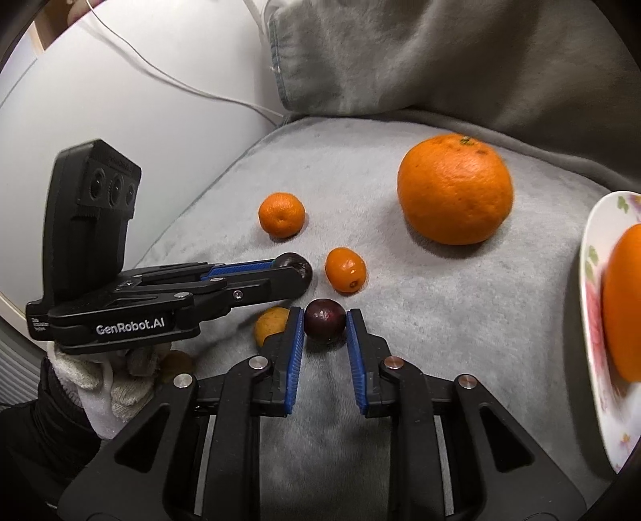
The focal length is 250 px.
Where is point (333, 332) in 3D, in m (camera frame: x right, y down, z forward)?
(0.006, 0.041, 0.122)

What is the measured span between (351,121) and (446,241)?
0.232 m

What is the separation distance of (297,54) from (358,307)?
325 millimetres

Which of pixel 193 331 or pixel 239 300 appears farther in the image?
pixel 239 300

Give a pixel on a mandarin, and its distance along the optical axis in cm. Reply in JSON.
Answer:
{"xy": [281, 213], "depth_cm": 18.5}

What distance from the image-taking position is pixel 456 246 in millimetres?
134

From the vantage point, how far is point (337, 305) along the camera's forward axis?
5.09 inches

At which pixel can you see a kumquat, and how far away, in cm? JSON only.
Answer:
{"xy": [345, 269], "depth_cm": 13.7}

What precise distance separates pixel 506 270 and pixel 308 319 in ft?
0.376

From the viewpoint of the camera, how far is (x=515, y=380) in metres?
0.077

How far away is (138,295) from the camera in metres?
0.087

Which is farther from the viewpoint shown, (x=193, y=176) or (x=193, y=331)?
(x=193, y=176)

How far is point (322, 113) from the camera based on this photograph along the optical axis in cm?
31.5

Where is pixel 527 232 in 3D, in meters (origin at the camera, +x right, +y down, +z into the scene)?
(0.131, -0.013, 0.116)

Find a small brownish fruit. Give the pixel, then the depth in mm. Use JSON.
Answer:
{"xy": [176, 362], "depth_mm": 139}

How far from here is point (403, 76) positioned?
0.189m

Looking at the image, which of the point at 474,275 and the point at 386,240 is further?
the point at 386,240

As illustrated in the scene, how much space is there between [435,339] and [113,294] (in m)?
0.161

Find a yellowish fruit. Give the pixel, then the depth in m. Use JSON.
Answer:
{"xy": [270, 324], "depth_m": 0.130}

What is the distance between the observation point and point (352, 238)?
17.1cm

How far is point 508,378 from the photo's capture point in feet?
0.262
